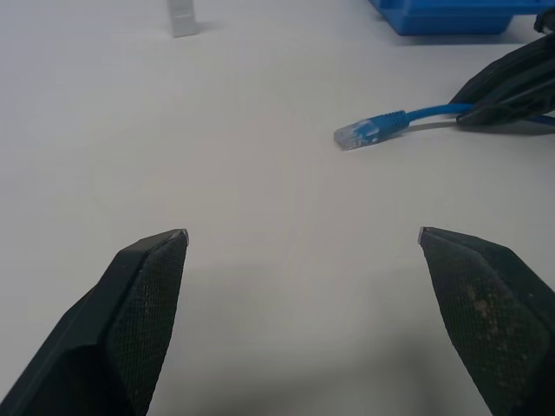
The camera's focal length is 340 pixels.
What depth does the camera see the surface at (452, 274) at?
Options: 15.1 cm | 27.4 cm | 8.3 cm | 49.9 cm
8.3 cm
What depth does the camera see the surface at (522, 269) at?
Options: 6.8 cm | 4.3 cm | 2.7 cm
6.8 cm
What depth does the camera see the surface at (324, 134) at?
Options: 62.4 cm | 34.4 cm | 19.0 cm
19.0 cm
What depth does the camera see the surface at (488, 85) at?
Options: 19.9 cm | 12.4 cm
19.9 cm
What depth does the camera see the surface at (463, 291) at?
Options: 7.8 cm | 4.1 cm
7.8 cm
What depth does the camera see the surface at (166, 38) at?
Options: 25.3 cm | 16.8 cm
25.3 cm
